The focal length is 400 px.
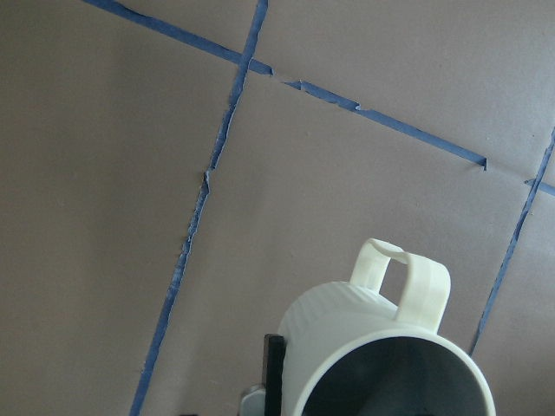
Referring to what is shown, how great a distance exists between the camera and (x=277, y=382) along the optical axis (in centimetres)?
17.2

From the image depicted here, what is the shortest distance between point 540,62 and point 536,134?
8.4cm

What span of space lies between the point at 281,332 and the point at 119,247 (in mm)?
222

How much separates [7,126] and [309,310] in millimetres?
287

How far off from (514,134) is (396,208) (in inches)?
6.97

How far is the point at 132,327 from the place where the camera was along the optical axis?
380mm

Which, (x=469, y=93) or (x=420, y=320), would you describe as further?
(x=469, y=93)

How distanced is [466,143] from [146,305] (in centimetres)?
38.6

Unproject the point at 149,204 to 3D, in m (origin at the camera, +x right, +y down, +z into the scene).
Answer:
(-0.116, -0.005, 0.365)

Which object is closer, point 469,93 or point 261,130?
point 261,130

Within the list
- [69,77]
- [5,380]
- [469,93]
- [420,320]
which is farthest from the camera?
[469,93]

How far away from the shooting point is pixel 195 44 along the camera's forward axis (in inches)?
13.83

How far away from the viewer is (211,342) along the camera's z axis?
408 millimetres

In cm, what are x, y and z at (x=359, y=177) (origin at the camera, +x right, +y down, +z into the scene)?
(8.6, -3.5, 42.5)

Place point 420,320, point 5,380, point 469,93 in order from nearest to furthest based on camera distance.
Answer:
point 420,320
point 5,380
point 469,93

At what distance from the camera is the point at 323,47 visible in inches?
15.24

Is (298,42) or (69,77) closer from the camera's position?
(69,77)

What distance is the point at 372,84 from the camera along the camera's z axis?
0.410m

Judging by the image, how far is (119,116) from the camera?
343mm

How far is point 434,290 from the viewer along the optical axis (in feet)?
0.524

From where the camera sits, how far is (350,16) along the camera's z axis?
390 millimetres

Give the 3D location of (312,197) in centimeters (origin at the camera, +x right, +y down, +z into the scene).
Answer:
(3.5, -1.4, 41.3)

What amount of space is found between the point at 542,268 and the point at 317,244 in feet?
1.091
